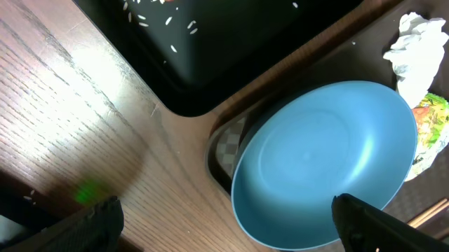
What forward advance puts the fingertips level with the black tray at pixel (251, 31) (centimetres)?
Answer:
About 14.6 cm, forward only.
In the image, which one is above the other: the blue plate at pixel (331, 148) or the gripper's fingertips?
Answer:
The blue plate at pixel (331, 148) appears above the gripper's fingertips in the image.
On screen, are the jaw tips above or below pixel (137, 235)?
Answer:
In the image, the jaw tips are above pixel (137, 235).
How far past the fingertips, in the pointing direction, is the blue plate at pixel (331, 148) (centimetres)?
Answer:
Close to 16.1 cm.
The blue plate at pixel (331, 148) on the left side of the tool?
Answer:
No
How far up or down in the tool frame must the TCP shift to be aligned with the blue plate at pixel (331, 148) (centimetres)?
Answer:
Move 7.0 cm down.
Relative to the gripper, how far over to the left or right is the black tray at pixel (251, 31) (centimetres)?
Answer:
2.2 cm to the right.
